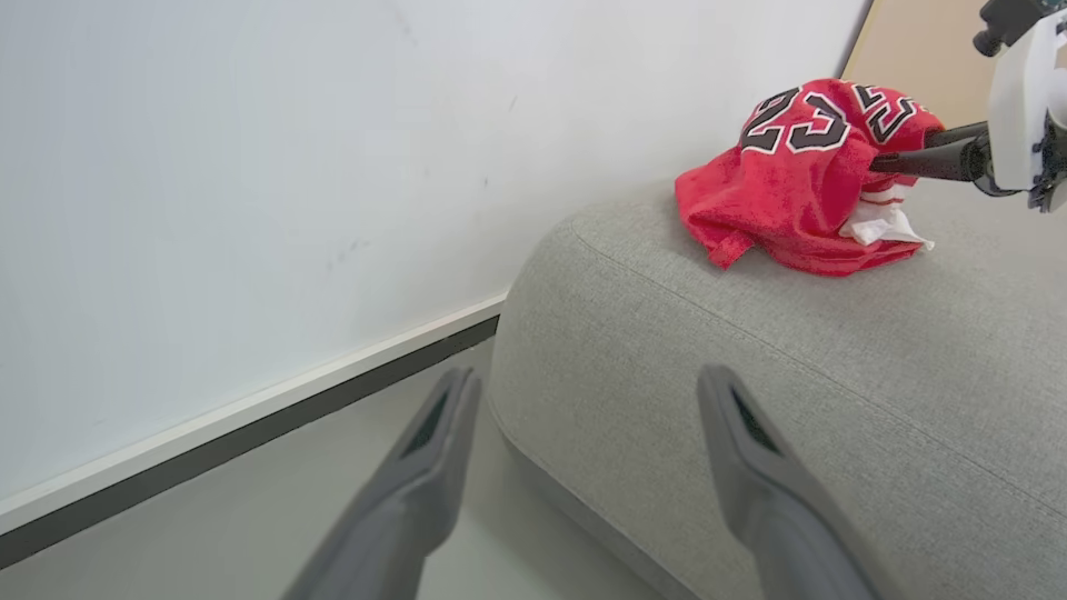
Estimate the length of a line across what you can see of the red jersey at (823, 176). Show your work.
Real size ≈ 16.2 cm
Opposite edges: (698, 167), (913, 183)
Size in pixels = sqrt((913 - 698)^2 + (183 - 167)^2) = 216 px
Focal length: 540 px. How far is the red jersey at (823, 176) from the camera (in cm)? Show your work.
Distance = focal length * real size / size in pixels = 540 * 16.2 / 216 = 40.5 cm
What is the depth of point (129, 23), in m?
0.342
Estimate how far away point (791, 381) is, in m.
0.365
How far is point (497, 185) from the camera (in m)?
0.699
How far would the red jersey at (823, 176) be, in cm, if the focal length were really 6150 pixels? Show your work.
Distance = focal length * real size / size in pixels = 6150 * 16.2 / 216 = 461.2 cm
